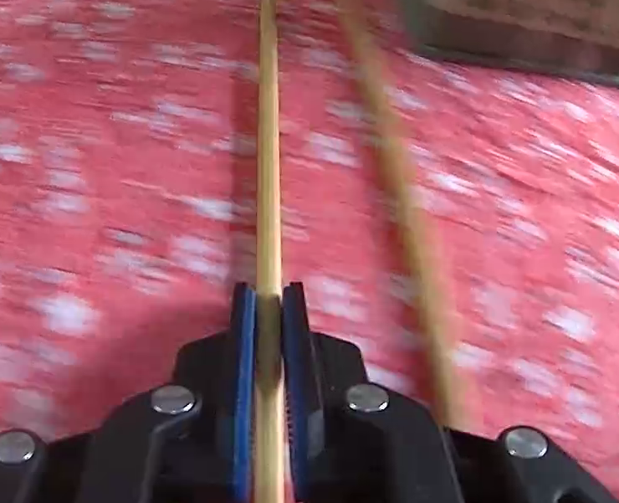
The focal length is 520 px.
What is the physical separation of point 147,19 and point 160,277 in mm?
114

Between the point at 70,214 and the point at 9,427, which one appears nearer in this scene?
the point at 9,427

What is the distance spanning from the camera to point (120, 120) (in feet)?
0.514

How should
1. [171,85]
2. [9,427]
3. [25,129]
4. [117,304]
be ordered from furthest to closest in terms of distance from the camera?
[171,85], [25,129], [117,304], [9,427]

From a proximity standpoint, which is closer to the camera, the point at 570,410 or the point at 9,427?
the point at 9,427

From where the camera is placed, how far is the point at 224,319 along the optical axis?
13.1 centimetres

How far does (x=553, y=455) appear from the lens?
69mm

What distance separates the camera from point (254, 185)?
154mm

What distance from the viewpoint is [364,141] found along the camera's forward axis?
0.557 feet

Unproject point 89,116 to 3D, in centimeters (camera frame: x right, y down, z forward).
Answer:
(-7.3, -4.3, 15.6)

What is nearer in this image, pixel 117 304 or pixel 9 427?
pixel 9 427

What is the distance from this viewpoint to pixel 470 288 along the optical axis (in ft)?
0.488

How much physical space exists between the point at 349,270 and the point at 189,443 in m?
0.080

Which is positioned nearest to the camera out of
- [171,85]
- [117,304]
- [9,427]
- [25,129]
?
[9,427]

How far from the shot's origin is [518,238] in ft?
0.528

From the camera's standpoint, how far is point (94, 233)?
5.34 inches

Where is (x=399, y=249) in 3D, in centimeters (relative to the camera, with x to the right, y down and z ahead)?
(2.7, 0.0, 15.1)

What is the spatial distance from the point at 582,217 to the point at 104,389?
0.166m

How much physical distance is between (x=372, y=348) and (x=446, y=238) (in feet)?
0.147

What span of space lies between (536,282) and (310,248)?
74 mm

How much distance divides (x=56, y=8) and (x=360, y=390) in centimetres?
19.4

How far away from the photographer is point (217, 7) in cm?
19.5

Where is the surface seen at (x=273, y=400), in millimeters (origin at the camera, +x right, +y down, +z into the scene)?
(-8, 36, 119)
